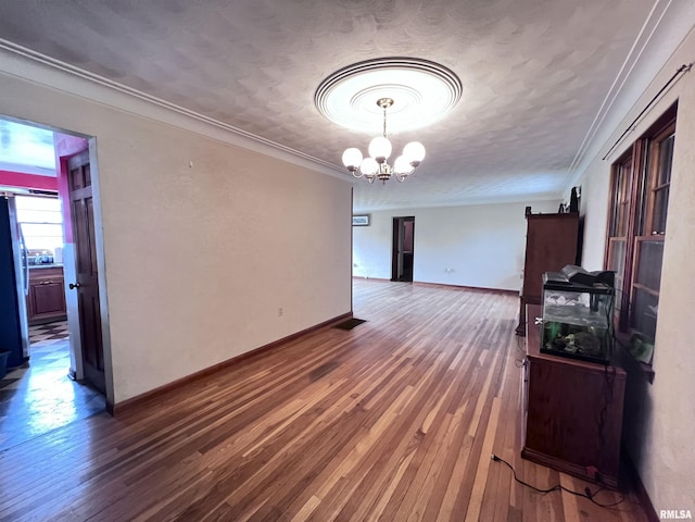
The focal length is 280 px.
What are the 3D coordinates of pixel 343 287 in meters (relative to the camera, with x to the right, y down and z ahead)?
(-0.07, 0.48, 5.03)

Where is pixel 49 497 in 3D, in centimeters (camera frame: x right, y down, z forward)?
(-164, 130, 155)

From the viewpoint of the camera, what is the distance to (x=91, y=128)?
208 centimetres

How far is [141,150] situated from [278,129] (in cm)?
124

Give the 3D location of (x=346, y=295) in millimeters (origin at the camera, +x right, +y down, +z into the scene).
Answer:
(-10, 621, 5117)

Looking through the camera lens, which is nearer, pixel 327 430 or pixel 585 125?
pixel 327 430

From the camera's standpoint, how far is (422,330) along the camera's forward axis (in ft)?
14.7

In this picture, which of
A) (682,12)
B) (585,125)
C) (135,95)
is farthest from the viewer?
(585,125)

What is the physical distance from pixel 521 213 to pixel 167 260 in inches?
307

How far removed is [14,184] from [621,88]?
770 centimetres

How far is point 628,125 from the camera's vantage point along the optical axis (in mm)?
2225

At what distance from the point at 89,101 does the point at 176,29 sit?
1.12 metres

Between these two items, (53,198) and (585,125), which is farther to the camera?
(53,198)

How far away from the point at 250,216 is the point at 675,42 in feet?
11.2

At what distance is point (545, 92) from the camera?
2164 millimetres

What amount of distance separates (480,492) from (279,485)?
45.2 inches

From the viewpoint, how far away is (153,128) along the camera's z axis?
7.93 ft

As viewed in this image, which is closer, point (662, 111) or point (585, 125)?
point (662, 111)

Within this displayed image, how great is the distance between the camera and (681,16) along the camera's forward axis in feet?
4.44

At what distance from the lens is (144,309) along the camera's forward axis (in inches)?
95.7

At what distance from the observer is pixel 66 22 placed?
1.45m

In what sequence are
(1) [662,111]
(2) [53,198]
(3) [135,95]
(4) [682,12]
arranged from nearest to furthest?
(4) [682,12] → (1) [662,111] → (3) [135,95] → (2) [53,198]

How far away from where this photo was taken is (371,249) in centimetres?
984
